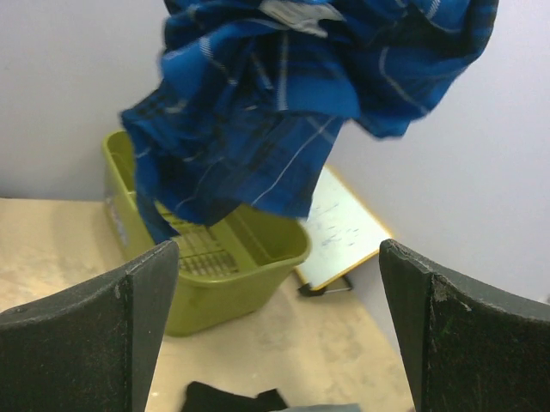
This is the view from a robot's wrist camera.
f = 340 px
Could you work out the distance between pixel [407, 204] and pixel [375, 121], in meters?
0.533 meters
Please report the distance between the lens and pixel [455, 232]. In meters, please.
0.626 meters
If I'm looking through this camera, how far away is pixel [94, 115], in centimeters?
61.8 centimeters
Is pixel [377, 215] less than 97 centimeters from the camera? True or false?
True
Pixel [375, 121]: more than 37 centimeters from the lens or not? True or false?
False
